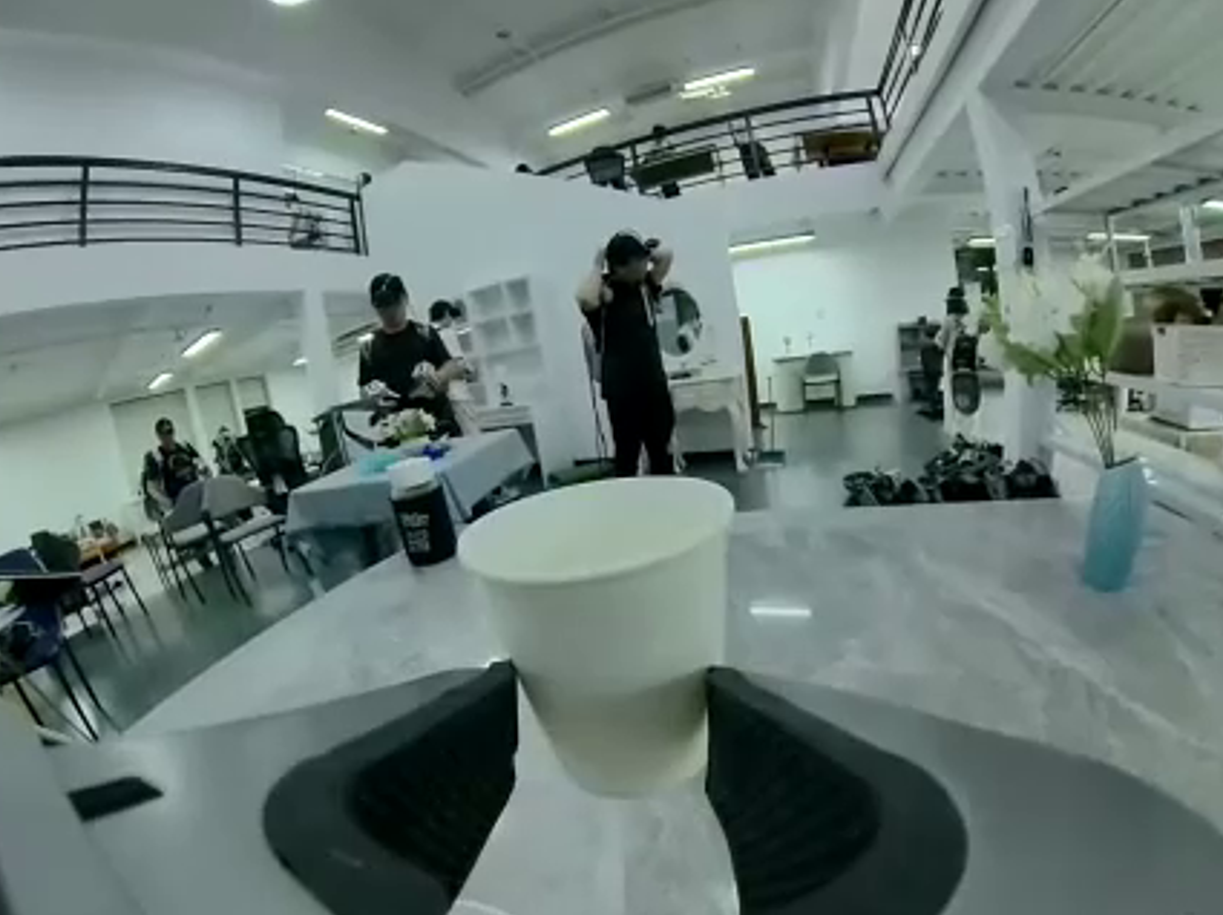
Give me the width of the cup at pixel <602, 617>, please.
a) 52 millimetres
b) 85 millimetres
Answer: a
